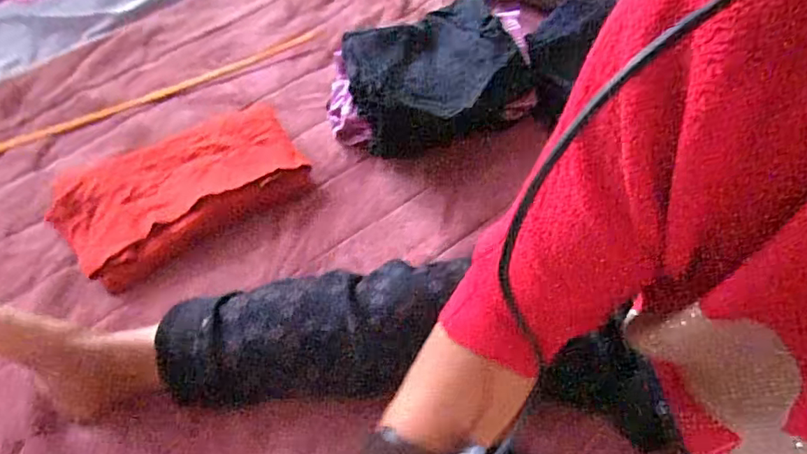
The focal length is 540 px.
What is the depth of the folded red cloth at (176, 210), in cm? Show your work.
Edge pixels: (70, 248), (285, 128)
Real size ≈ 33.5 cm
Size in the image = √((285 − 70)² + (248 − 128)²) = 246 px
Depth = focal length × real size / size in the image = 540 × 33.5 / 246 = 73.5 cm
